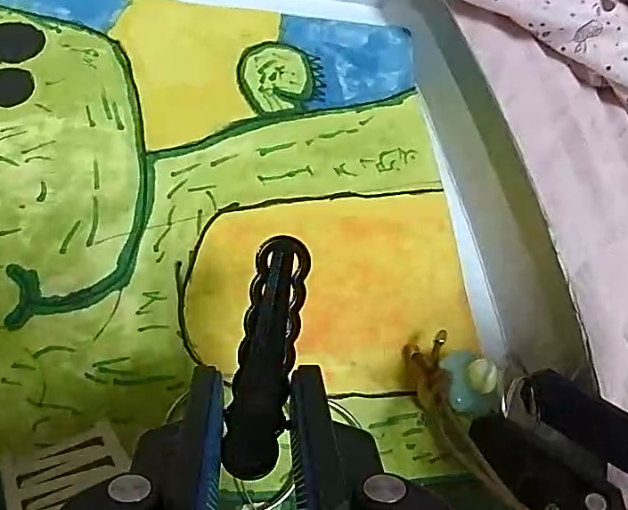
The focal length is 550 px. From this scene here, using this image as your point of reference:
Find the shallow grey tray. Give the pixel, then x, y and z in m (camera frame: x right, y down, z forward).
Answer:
(477, 141), at (0.070, -0.047, 0.222)

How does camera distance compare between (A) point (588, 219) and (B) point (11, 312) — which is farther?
(A) point (588, 219)

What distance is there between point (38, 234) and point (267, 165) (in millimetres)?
85

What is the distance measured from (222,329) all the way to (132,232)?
0.04 meters

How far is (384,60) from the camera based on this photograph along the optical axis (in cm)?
24.3

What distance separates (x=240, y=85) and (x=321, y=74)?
0.04 meters

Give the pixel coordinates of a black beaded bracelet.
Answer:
[273,346]

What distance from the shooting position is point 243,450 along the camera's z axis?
0.10m

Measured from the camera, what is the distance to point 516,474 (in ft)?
0.48

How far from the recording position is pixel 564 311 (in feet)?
0.63

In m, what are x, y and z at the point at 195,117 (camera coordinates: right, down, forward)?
(-0.043, -0.051, 0.193)

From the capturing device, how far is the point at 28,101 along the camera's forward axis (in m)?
0.17

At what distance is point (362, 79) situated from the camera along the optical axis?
23.4 centimetres

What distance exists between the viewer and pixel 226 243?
0.18 meters

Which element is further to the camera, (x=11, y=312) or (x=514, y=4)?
(x=514, y=4)

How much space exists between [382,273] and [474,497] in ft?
0.29

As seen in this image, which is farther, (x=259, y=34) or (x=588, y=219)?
(x=588, y=219)

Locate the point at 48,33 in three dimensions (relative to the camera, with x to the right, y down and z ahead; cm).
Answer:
(-10.1, -8.7, 18.2)

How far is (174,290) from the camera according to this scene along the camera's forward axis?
0.550ft
